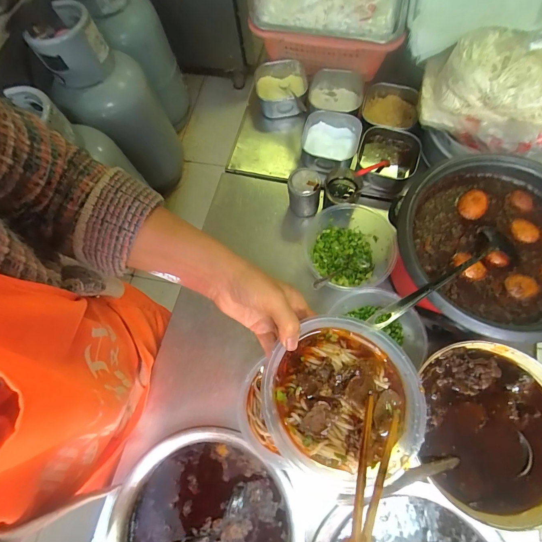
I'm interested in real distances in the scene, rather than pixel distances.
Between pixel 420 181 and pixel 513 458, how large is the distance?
373 millimetres

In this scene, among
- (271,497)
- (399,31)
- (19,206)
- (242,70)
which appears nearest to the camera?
(19,206)

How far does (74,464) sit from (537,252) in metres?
0.618

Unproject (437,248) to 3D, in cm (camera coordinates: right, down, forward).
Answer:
(23.1, -3.1, 43.2)

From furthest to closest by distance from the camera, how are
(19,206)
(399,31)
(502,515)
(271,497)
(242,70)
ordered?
(242,70)
(399,31)
(271,497)
(502,515)
(19,206)

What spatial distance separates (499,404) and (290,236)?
389 mm

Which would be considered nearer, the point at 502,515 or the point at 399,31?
the point at 502,515

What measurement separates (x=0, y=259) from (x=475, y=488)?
1.722 ft

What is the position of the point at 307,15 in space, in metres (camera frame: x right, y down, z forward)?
(0.069, -0.477, 0.582)

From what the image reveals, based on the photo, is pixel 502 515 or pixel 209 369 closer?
pixel 502 515

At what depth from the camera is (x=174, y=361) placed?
1.742ft

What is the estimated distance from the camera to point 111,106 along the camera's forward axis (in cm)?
107.1

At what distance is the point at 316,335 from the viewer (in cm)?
32.6

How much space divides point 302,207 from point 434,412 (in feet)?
1.174

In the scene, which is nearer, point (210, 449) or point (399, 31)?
point (210, 449)

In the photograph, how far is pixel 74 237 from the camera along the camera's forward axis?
1.049ft

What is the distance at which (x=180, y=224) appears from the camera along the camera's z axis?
0.337 meters

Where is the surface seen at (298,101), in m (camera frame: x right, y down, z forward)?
(0.054, -0.335, 0.620)

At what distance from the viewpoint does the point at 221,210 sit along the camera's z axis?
62.1cm

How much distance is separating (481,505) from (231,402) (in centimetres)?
33.9

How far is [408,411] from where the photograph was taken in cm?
28.2

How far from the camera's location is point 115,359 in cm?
40.3

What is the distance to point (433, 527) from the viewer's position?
0.429 m
